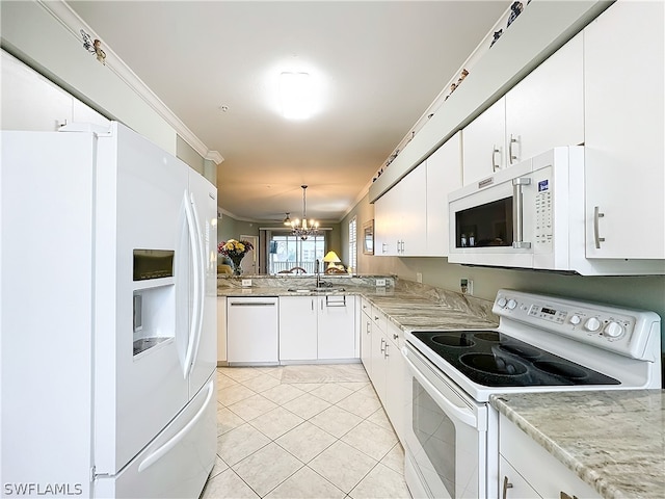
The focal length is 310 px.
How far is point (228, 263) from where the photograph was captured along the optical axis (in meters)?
6.36

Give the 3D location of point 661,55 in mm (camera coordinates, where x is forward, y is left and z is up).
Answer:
(744, -788, 464)

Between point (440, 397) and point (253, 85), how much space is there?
2.38 metres

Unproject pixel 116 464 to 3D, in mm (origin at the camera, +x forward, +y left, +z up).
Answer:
(949, 659, -656)

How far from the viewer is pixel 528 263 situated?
112cm

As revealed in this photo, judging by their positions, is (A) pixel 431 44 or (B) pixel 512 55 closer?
(B) pixel 512 55

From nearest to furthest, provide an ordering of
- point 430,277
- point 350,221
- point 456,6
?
point 456,6
point 430,277
point 350,221

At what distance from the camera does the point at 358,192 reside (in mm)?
6500

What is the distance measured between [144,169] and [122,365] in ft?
2.13

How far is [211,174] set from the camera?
3.98m

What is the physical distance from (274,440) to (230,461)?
1.11ft

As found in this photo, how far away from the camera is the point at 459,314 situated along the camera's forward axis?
89.4 inches

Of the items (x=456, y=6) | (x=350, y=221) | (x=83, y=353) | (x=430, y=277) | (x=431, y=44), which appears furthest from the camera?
(x=350, y=221)

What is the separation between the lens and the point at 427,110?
9.03 ft

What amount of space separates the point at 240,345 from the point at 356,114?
2823mm

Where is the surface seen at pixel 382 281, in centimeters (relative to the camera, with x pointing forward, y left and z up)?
(415, -67, -42)

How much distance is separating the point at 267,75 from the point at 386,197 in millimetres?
1741

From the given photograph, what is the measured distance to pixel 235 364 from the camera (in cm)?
371

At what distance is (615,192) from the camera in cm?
86

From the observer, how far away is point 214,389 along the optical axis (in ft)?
5.96

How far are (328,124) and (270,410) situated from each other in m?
2.69

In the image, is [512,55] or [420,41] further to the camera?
[420,41]

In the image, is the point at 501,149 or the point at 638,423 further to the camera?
the point at 501,149
